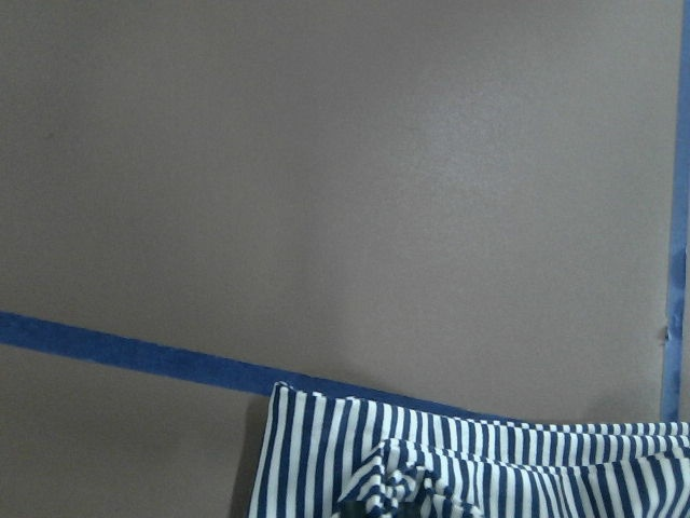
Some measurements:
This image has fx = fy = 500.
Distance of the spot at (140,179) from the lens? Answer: Approximately 0.178 metres.
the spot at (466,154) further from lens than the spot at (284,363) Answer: yes
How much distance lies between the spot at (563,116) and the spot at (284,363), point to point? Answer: Approximately 0.167 metres.
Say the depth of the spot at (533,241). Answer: Its depth is about 0.214 metres.
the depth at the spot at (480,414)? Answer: Roughly 0.196 metres from the viewpoint.
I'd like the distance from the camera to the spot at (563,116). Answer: The depth is 0.229 metres.
